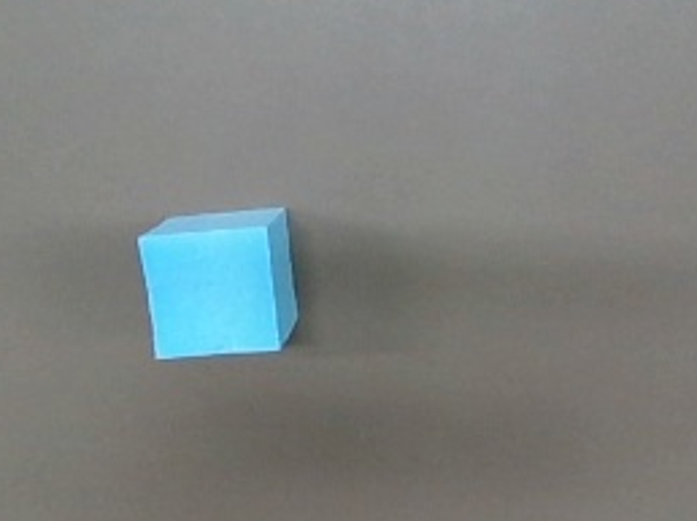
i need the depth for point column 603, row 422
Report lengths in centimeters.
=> 55.4 centimeters.
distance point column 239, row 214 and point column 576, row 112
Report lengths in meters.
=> 0.177 meters.
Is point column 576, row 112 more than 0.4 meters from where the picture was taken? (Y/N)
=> Y.
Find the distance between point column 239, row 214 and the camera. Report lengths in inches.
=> 21.0 inches.
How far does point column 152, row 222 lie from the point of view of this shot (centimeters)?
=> 54.8 centimeters.
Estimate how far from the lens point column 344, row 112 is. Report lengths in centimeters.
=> 52.9 centimeters.
